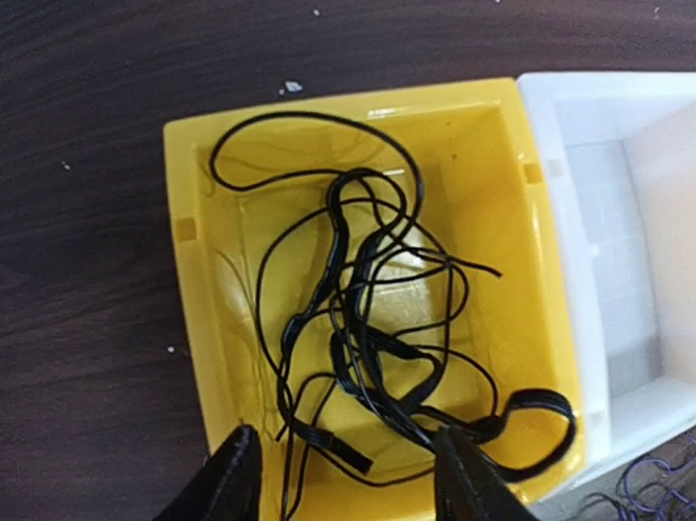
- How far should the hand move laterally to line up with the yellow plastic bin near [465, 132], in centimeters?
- right: 4.4 centimeters
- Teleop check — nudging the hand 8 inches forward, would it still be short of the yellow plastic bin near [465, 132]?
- no
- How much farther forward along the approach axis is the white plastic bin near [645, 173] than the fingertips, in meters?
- 0.141 meters
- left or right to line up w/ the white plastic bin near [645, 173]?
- right
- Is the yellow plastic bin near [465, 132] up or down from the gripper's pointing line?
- up
